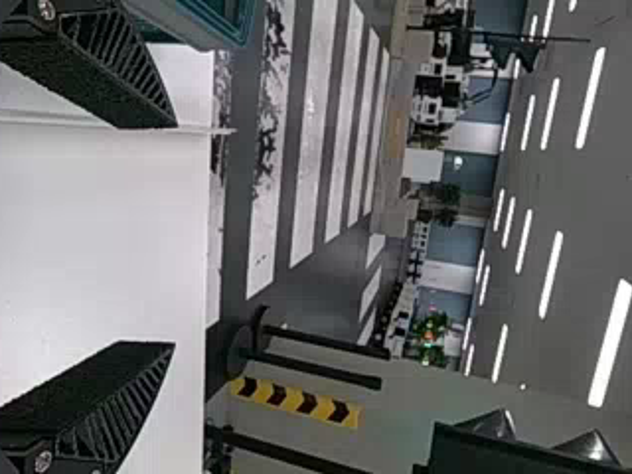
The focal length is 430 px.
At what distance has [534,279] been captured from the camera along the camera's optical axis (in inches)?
271.33

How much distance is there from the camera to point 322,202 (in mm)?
3878

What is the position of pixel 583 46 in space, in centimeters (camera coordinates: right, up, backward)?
(397.4, 283.5, -618.7)

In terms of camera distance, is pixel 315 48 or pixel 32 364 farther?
pixel 315 48

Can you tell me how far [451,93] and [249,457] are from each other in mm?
8416

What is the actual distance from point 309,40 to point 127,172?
2.774 meters

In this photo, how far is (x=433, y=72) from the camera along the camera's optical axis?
838.2 cm

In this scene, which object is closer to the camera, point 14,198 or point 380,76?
point 14,198

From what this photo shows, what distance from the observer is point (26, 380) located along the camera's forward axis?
14.79 inches

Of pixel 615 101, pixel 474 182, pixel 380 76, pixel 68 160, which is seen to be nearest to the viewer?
pixel 68 160

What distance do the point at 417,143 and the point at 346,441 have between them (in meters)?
7.565

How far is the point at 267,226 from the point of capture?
2.778 meters

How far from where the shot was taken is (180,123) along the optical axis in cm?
51.7

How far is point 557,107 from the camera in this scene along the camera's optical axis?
714.7 centimetres

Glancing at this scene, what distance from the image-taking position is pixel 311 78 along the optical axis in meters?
3.059

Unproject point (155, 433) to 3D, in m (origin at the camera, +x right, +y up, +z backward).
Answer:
(-0.214, -0.263, -0.575)

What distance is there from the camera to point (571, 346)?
15.260 ft

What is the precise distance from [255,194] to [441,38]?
7.224 metres

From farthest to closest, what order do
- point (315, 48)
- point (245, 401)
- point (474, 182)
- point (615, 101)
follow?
1. point (474, 182)
2. point (615, 101)
3. point (315, 48)
4. point (245, 401)

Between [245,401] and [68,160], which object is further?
[245,401]

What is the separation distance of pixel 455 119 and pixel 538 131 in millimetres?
1709

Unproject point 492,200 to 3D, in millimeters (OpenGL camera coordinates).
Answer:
(5662, 1173, -13533)

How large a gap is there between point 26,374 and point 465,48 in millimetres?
10045
